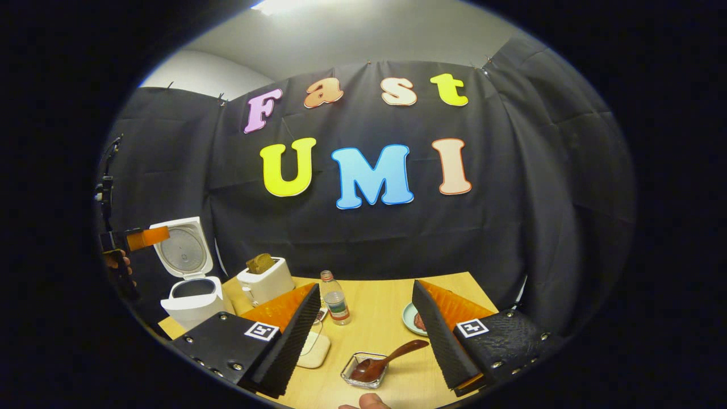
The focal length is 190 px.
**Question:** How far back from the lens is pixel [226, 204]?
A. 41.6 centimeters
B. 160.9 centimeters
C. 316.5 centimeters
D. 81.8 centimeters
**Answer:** D

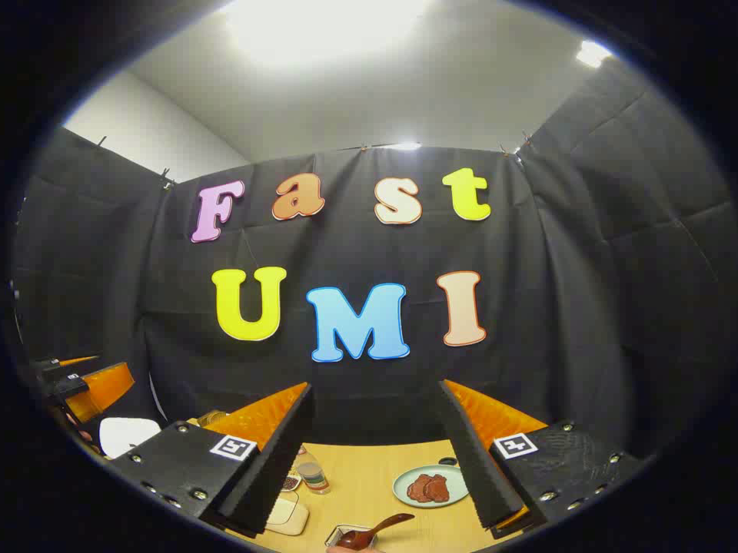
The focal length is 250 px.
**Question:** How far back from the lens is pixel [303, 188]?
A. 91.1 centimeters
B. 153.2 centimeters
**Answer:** A

